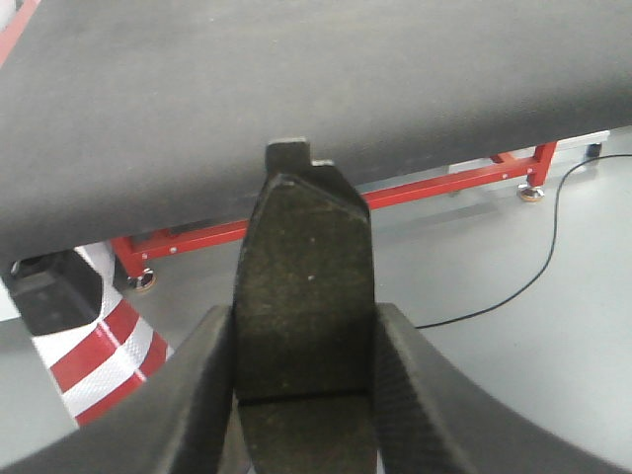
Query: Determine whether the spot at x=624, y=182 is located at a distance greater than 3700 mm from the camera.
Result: no
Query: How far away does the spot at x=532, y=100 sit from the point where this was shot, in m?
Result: approx. 0.591 m
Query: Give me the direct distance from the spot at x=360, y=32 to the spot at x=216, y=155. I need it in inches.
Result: approx. 13.3 in
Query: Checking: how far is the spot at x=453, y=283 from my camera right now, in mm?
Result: approx. 1396 mm
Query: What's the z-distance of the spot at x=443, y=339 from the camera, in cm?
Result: approx. 126.5 cm
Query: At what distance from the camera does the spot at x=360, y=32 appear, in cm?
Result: approx. 75.4 cm
